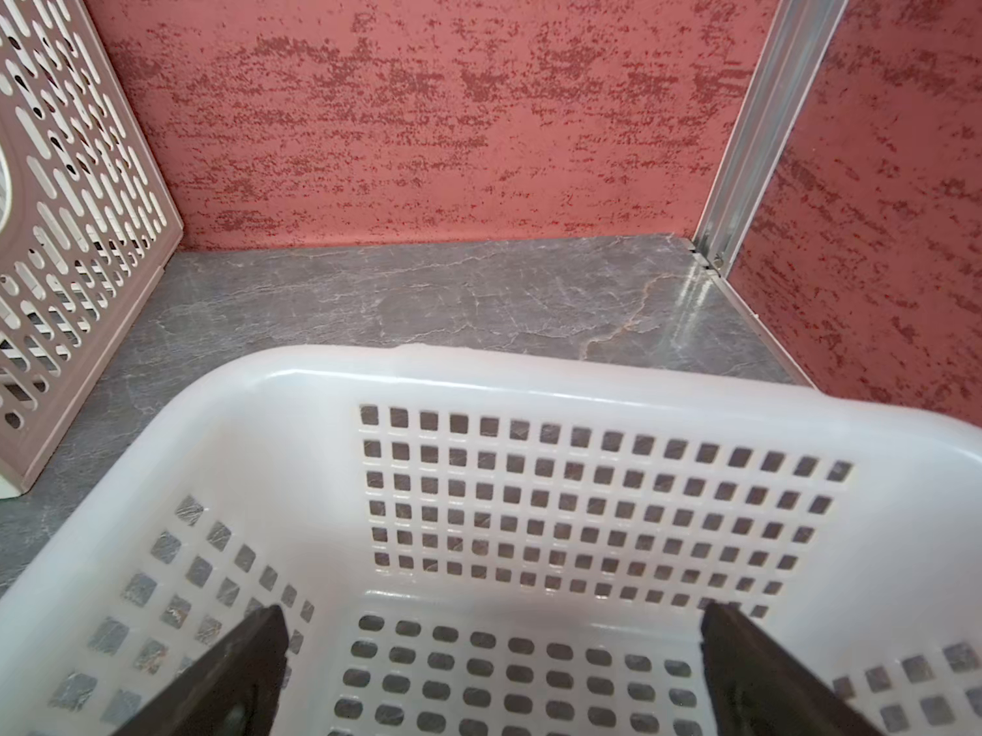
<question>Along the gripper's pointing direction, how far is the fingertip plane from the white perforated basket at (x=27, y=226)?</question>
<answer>18.4 centimeters.</answer>
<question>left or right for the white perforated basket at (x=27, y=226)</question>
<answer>Left.</answer>
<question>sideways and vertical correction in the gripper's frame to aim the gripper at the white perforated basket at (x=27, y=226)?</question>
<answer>Left 25.2 centimeters and up 5.2 centimeters.</answer>
